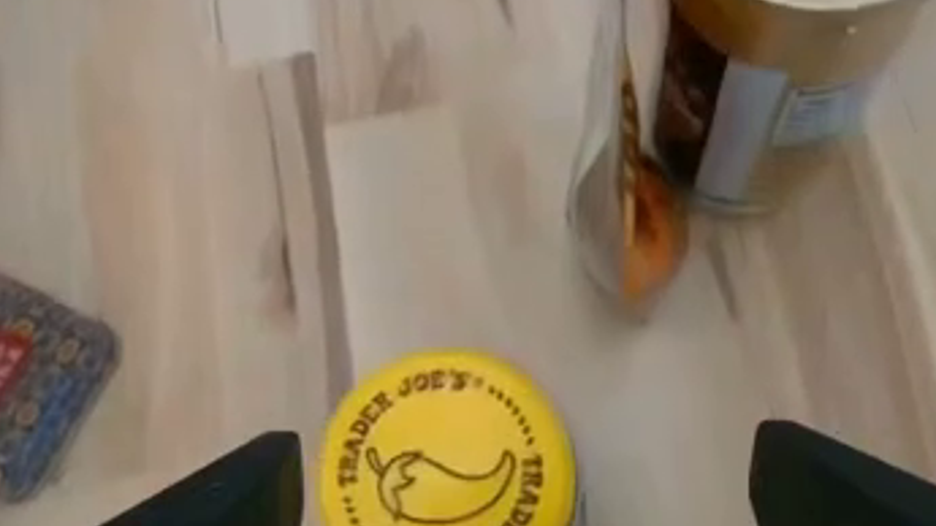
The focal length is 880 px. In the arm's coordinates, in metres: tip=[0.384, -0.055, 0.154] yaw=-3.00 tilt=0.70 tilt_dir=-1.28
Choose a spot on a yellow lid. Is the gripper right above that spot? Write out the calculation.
Yellow lid: at (449, 475)
Going straight down, the gripper lands at: (545, 521)
Error right in the image ≈ -0.017 m
Error up in the image ≈ 0.008 m
Image right, in the arm's axes = (cos(yaw), sin(yaw)) = (cos(-3.00), sin(-3.00)) = (-0.990, -0.141)
Image up, in the arm's axes = (-sin(yaw), cos(yaw)) = (0.141, -0.990)
Move = error right · image right + error up · image up = -0.017 · (-0.990, -0.141) + 0.008 · (0.141, -0.990) = (0.018, -0.006) m
Target = tip + move = (0.384, -0.055) + (0.018, -0.006) = (0.402, -0.061) m
Length of the move = √(0.018² + (-0.006)²) = 0.019 m
Lined up (within 0.02 m)? 0.019 < 0.02, so yes
